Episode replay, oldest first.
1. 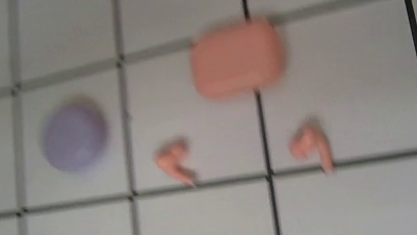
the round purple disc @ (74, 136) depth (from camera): 28.7 centimetres
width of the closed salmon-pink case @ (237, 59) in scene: 6.0 centimetres
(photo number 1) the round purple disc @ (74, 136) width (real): 4.7 centimetres
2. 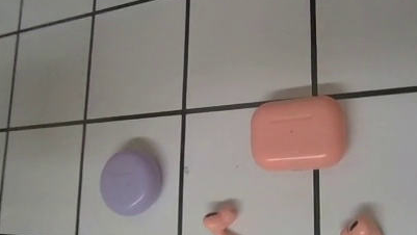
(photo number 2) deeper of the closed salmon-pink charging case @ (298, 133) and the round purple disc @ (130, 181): the round purple disc
